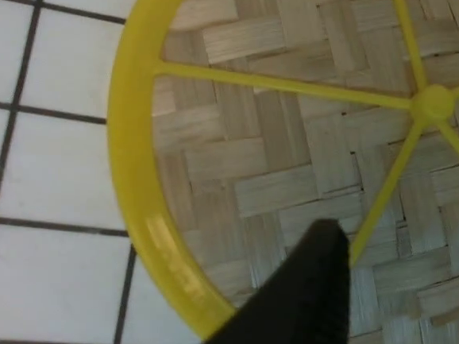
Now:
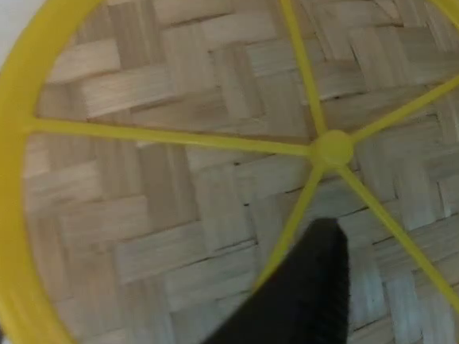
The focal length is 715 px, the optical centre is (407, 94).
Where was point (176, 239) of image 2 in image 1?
[286, 182]
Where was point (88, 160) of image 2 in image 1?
[210, 102]
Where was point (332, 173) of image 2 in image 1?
[432, 128]
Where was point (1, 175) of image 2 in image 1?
[129, 114]
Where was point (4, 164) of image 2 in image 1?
[132, 103]
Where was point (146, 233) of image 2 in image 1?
[259, 175]
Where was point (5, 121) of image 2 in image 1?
[132, 64]
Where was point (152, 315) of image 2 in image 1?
[263, 250]
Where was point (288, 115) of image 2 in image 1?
[391, 70]
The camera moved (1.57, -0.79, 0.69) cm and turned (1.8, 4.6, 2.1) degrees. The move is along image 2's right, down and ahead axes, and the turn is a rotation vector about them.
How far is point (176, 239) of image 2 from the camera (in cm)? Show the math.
In image 1: (286, 182)
Lens distortion: small
Without the rotation = (286, 182) rotated by (-1.8, -4.6, -2.1) degrees = (229, 212)
Parallax in x = 229 - 176 = 53 px
Pixels from centre = 229 - 407 = -178 px
Depth = (focal length * move right - pixels from centre * move ahead) / parallax = (715 * 1.57 - (-178) * 0.69) / 53 = (1122.55 - (-122.82)) / 53 = 1245.37 / 53 = 23.5 cm
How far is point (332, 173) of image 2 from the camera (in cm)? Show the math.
In image 1: (432, 128)
Lens distortion: small
Without the rotation = (432, 128) rotated by (-1.8, -4.6, -2.1) degrees = (376, 151)
Parallax in x = 376 - 332 = 44 px
Pixels from centre = 376 - 407 = -31 px
Depth = (focal length * move right - pixels from centre * move ahead) / parallax = (715 * 1.57 - (-31) * 0.69) / 44 = (1122.55 - (-21.39)) / 44 = 1143.94 / 44 = 26.0 cm
